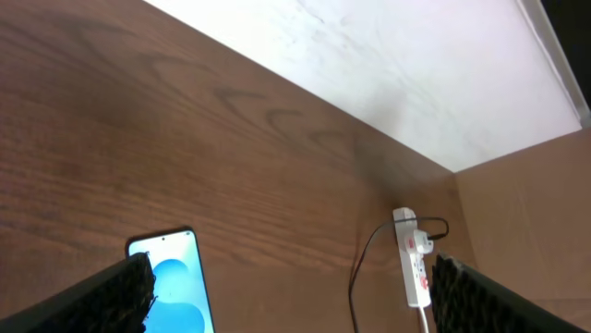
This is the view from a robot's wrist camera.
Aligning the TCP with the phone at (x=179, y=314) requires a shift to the left.
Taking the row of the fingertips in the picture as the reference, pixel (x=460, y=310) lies below it.
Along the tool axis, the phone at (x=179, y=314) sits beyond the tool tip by 143 mm.
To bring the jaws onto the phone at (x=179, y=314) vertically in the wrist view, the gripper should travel 205 mm down.
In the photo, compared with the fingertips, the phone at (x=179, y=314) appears lower.
